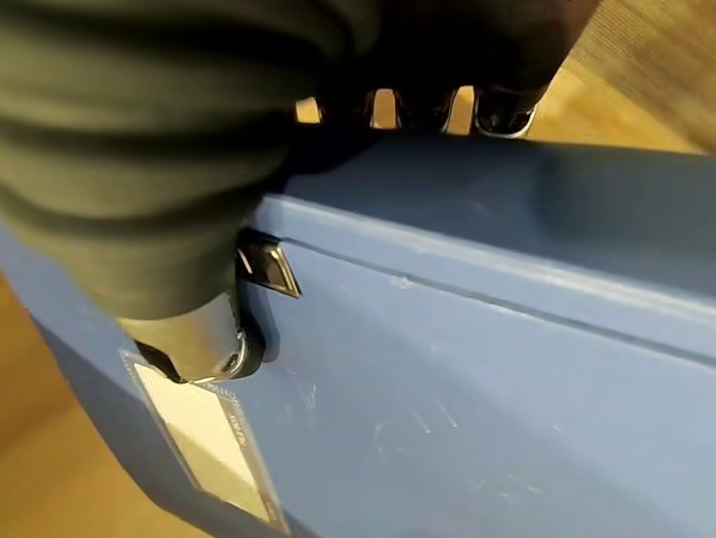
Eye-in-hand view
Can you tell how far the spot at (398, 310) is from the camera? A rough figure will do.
8 centimetres
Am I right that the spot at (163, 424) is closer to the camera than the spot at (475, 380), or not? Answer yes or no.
no
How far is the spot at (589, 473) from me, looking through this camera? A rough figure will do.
8 centimetres
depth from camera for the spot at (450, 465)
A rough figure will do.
9 centimetres
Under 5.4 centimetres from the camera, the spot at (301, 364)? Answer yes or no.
no
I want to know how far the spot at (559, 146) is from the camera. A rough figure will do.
9 centimetres
